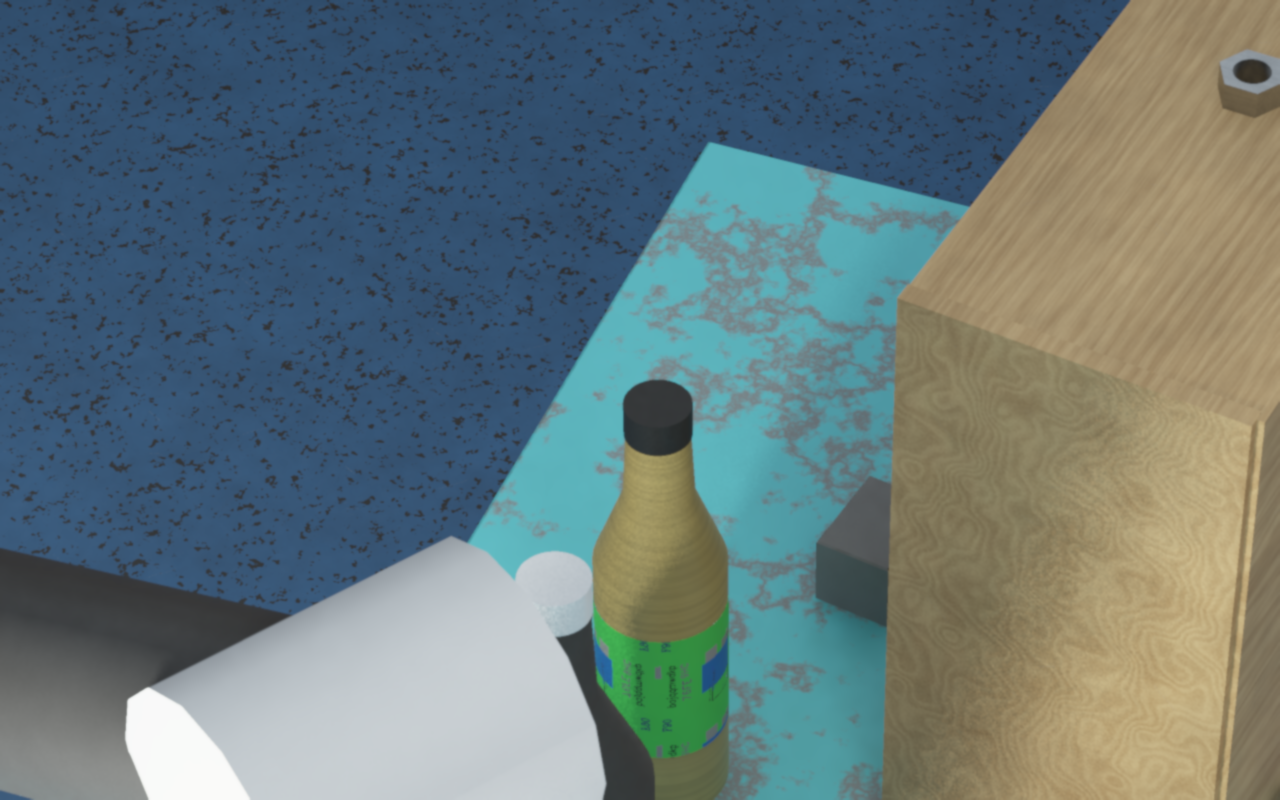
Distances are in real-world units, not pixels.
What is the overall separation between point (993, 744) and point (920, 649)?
55 millimetres

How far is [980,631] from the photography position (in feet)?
6.709

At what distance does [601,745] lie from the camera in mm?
1914

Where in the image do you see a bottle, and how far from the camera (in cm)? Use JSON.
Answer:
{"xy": [665, 600], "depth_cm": 208.5}

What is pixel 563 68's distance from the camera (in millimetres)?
3717

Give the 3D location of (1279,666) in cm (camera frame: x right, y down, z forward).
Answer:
(27.3, 11.4, 204.5)

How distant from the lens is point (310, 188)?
142.43 inches

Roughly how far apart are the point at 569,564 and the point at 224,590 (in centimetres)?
146.0

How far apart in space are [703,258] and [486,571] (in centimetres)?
93.6

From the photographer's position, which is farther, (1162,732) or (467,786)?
(1162,732)

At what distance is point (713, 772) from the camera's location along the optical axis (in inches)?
85.63

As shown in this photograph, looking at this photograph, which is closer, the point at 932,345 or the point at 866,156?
the point at 932,345

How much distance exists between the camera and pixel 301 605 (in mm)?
3299

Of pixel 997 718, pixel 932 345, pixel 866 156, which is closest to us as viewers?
pixel 932 345

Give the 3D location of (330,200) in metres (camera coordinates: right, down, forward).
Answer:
(-0.233, -0.150, 3.607)

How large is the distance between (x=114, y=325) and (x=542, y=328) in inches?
12.35

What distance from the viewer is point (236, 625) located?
1.558 metres

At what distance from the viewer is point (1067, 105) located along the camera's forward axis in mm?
2030
